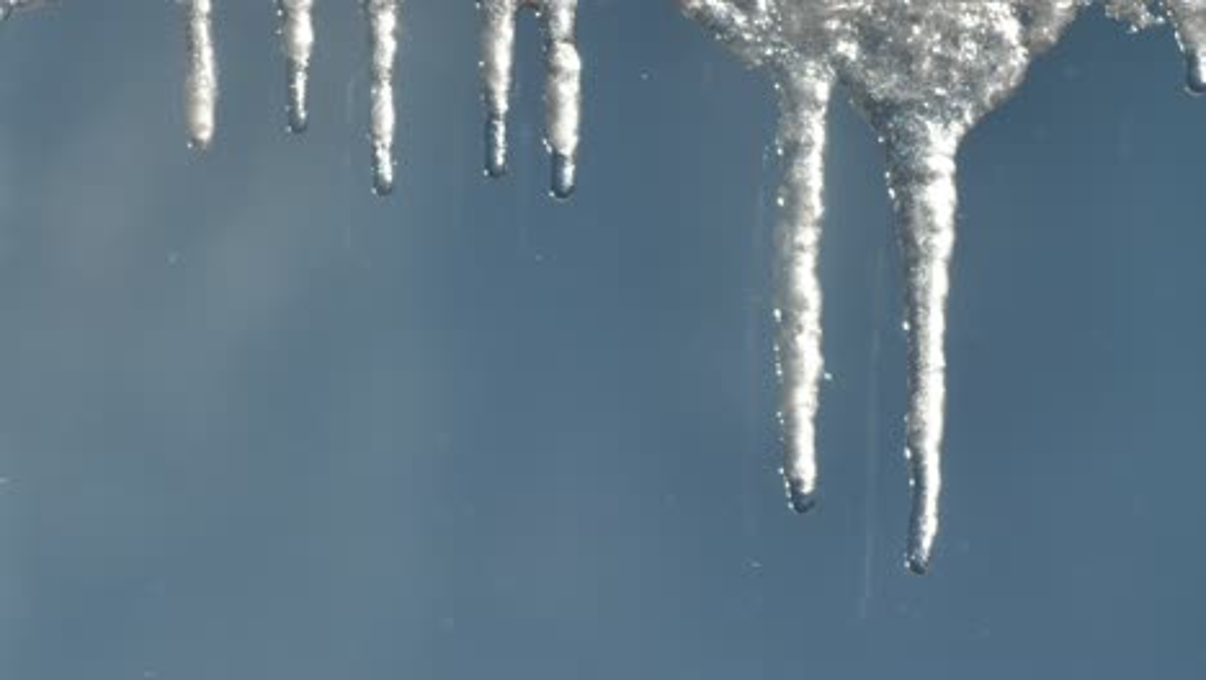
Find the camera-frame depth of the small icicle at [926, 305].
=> 648 mm
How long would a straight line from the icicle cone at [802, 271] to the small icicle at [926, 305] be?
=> 32 mm
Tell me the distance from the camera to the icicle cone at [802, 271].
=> 647 mm
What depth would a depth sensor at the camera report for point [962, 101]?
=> 650 mm
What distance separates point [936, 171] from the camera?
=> 648 mm
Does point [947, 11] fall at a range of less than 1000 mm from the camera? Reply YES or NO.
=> YES
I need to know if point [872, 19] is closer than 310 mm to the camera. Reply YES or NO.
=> NO
